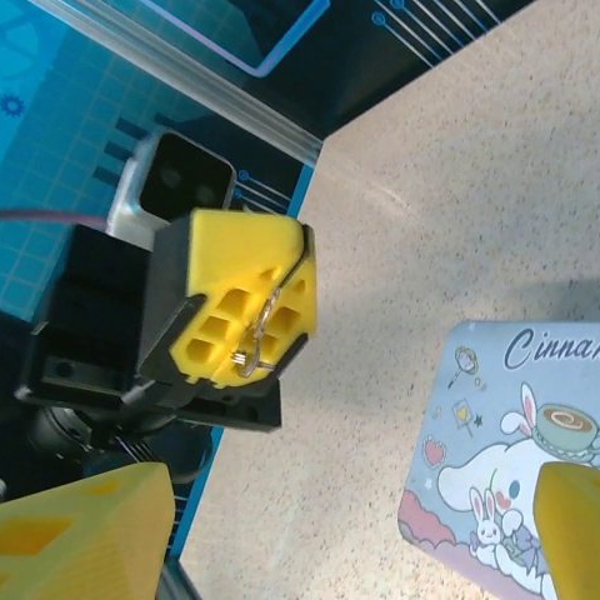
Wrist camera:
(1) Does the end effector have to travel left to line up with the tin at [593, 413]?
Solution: Nope
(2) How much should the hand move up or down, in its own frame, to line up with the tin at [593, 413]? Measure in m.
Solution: Down by 0.061 meters
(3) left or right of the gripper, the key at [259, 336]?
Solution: Left
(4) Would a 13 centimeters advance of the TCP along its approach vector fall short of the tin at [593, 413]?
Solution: Nope
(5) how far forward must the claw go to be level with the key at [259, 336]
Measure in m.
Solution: 0.079 meters
